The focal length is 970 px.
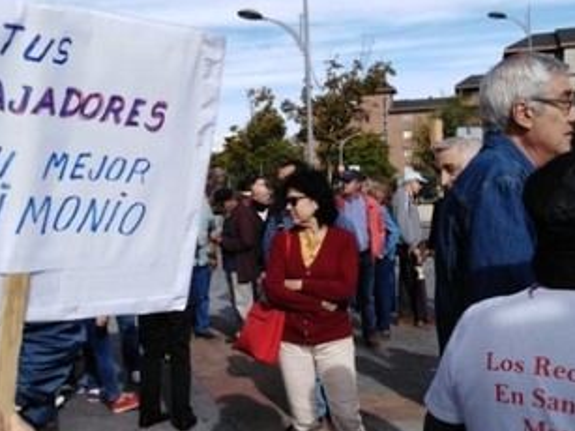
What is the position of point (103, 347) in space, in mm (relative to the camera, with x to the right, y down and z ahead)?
(-1438, 1034, 7568)

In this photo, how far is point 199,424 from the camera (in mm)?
6893

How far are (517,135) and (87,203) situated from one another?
5.14ft

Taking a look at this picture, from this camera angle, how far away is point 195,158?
2187 millimetres

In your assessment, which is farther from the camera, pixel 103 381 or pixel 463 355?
pixel 103 381

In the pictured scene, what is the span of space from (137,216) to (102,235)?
0.10 m

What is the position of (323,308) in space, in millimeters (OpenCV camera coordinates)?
(186, 485, 5055)

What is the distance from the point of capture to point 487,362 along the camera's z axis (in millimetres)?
2043

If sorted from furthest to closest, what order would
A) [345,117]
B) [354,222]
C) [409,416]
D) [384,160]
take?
[384,160] > [345,117] > [354,222] > [409,416]

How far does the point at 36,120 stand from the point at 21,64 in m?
0.11

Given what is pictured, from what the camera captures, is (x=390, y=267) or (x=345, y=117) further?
(x=345, y=117)

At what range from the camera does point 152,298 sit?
6.99 feet

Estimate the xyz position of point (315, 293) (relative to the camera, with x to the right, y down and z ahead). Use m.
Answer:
(0.15, 0.41, 5.06)

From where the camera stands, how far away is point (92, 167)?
6.54 ft

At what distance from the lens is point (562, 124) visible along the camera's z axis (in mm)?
3027

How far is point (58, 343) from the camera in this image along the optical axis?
3.42 m

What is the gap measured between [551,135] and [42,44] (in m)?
1.73

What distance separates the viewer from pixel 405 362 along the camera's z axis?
9005 millimetres

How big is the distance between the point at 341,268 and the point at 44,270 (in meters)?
3.36

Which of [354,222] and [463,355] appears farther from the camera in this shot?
[354,222]

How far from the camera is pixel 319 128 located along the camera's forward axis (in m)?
35.7

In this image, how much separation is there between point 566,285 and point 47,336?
2.02 metres

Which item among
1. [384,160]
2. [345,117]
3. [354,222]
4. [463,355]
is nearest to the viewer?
[463,355]
